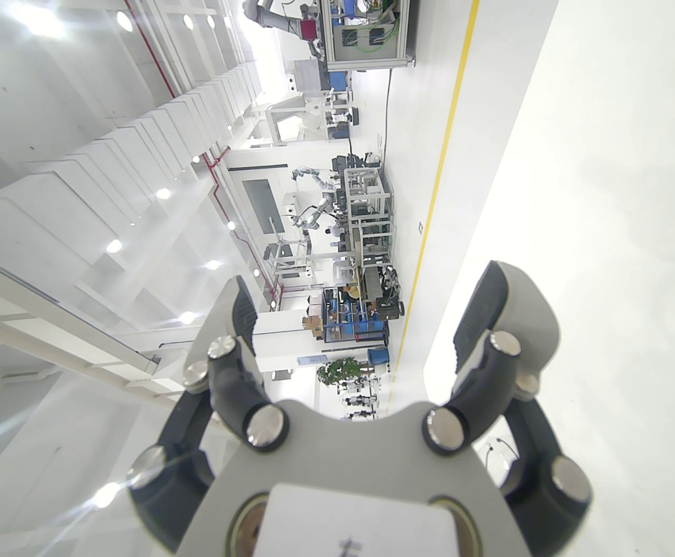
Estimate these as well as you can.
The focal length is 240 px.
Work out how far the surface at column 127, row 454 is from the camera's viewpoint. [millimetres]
About 4166mm

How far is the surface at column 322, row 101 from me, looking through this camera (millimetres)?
About 5414mm

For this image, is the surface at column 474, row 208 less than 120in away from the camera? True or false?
True

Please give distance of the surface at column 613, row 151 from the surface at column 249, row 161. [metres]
About 6.673m

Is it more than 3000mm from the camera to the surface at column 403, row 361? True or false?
True

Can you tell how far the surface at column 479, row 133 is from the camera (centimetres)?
About 155.3cm

